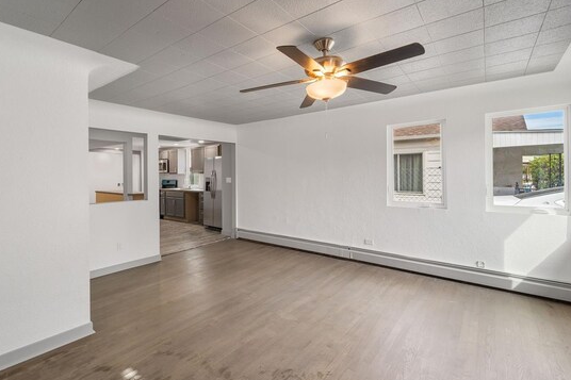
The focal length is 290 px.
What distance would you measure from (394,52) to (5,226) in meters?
3.13

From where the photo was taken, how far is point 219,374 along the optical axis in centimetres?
211

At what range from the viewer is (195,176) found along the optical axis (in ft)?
30.8

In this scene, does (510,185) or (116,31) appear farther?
(510,185)

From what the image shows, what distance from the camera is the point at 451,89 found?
3.90 meters

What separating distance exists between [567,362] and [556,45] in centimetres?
253

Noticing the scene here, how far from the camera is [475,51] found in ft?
8.82

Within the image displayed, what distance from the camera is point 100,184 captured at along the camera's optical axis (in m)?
8.58

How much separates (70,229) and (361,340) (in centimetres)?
274

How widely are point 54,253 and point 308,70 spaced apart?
2630 millimetres

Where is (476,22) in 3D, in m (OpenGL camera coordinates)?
(1.38, 1.22, -2.17)

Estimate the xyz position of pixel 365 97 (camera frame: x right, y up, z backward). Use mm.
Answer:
(1127, 1326, -4171)

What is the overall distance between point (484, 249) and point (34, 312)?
4830 mm

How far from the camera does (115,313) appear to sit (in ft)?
9.62

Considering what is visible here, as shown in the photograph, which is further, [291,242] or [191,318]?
[291,242]

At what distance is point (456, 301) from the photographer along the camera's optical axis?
3.43m

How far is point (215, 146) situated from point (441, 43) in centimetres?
601

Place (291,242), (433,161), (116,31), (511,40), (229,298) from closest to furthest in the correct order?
(116,31) → (511,40) → (229,298) → (433,161) → (291,242)

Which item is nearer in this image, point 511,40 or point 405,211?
point 511,40

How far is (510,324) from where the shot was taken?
2967mm

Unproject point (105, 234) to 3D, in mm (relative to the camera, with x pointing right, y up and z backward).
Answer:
(-2655, -656, -4103)

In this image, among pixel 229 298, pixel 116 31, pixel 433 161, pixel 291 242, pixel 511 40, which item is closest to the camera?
pixel 116 31

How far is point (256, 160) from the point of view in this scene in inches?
241
